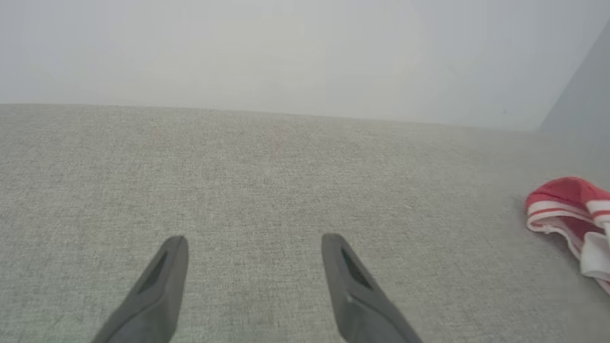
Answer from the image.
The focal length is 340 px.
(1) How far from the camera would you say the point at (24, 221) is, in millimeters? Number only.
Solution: 176
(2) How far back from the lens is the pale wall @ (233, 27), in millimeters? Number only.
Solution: 484
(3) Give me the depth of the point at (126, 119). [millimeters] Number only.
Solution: 297
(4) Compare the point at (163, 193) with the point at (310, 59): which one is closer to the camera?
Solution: point at (163, 193)
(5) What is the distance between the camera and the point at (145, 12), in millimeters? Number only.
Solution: 442
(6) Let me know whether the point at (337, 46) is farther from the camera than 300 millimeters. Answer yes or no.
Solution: yes
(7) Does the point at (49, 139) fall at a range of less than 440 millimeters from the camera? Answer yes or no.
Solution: yes
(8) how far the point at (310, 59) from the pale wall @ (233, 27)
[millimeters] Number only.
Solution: 128
